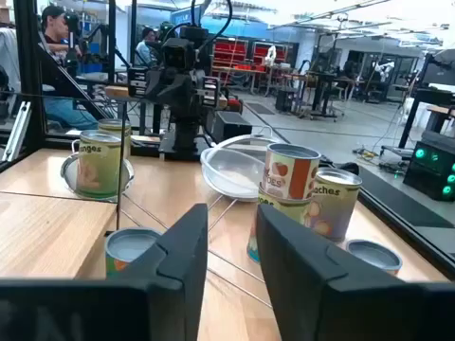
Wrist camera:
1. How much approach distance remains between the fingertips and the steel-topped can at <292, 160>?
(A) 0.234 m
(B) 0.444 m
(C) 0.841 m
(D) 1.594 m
(A)
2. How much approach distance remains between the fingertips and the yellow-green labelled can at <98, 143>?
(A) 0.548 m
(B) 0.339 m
(B)
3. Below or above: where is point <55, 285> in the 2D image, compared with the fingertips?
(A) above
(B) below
(B)
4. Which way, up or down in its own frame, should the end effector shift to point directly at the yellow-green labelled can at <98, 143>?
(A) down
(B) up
(A)
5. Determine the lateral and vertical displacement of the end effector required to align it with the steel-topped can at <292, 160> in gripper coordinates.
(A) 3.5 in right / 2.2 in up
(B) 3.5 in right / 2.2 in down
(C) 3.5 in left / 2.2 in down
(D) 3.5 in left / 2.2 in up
(B)
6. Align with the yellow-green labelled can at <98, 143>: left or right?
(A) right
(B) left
(B)
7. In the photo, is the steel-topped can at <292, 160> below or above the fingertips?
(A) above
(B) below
(A)
